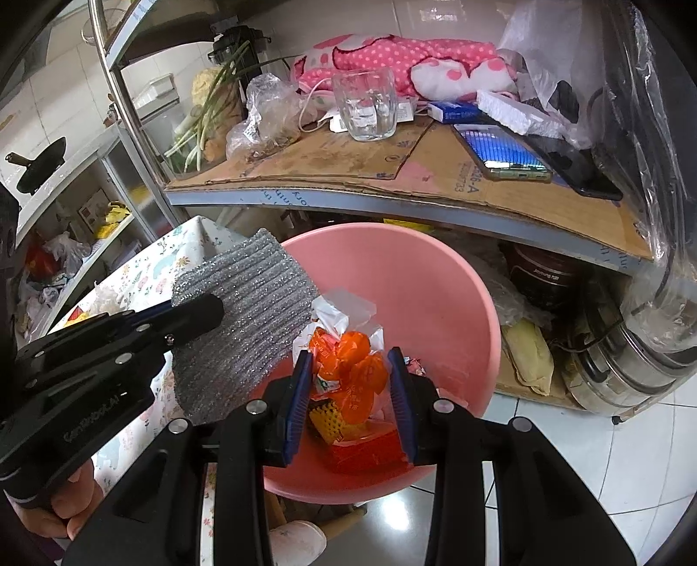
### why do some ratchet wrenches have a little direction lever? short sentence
It switches the ratchet between tightening and loosening.

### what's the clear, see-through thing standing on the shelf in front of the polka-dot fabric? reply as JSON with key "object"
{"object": "drinking glass"}

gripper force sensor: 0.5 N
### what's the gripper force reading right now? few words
0.5 N

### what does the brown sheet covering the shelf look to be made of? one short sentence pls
It looks like cardboard.

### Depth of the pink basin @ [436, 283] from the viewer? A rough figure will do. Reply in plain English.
The pink basin @ [436, 283] is at a depth of 22 cm.

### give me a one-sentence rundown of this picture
A black gripper is held over a pink basin with colourful packets in it, beside a silver ribbed cloth and a cluttered kitchen shelf.

